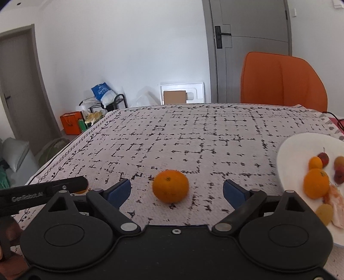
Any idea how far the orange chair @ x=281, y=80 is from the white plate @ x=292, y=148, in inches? ~22.5 in
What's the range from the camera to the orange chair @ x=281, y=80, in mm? 573 mm.
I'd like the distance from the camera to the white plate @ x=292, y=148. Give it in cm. Estimated at 18.8 cm.
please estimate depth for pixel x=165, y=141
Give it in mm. Depth: 296 mm.
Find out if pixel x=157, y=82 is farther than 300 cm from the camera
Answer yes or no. No.
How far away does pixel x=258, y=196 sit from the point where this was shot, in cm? Maybe 7.9 cm.
